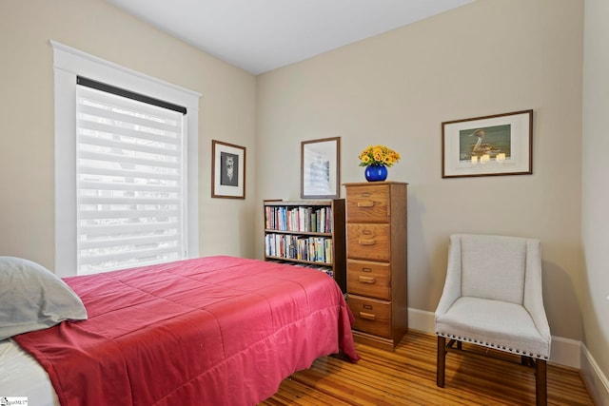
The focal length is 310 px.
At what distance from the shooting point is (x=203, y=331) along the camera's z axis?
1.33 meters

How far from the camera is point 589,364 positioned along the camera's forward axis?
74.9 inches

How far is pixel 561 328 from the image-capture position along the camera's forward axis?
2217mm

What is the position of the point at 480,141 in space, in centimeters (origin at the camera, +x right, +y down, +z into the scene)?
(144, -51, 250)

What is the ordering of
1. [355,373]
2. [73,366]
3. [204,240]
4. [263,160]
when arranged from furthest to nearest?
[263,160]
[204,240]
[355,373]
[73,366]

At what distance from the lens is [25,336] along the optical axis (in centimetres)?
112

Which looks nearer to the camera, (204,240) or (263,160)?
(204,240)

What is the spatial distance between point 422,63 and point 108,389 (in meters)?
3.11

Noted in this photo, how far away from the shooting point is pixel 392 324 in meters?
2.43

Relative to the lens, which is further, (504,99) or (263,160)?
(263,160)

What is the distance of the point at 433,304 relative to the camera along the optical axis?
8.94 feet

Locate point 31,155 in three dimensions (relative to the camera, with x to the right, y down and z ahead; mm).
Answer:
(-1923, -336, 2154)

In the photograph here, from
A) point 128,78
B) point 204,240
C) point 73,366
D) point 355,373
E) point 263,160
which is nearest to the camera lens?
point 73,366

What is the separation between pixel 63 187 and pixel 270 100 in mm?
2387

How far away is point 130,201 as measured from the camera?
2.70 m

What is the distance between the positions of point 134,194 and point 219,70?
1.72m

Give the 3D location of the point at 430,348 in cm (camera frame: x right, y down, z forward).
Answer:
(101, 116, 244)

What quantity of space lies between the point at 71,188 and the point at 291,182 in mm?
2092

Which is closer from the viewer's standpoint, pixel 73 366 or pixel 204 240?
pixel 73 366

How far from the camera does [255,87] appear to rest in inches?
156

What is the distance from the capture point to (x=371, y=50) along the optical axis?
10.0ft

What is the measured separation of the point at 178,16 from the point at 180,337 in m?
2.73

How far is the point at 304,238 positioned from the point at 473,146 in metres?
1.76
